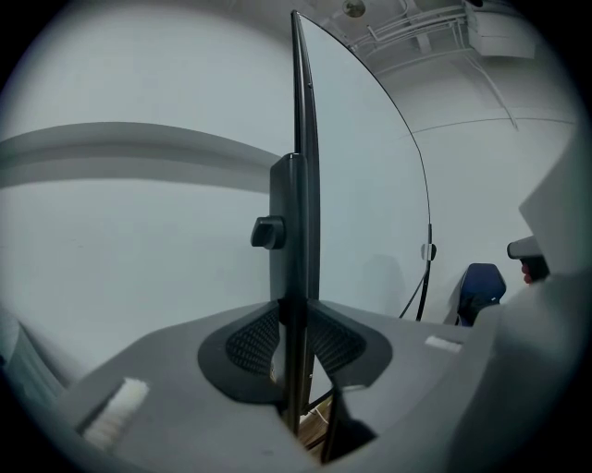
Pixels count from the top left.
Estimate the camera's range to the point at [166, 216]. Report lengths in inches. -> I'd estimate 17.2 in.
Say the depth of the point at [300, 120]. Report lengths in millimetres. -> Maybe 108 mm.
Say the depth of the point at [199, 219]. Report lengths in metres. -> 0.528 m, roughly.
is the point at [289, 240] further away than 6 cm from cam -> Yes.
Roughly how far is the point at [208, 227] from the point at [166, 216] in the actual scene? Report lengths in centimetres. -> Close to 18.0 cm.
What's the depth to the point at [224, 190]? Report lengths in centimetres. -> The camera is 60.4 cm from the point at [224, 190].
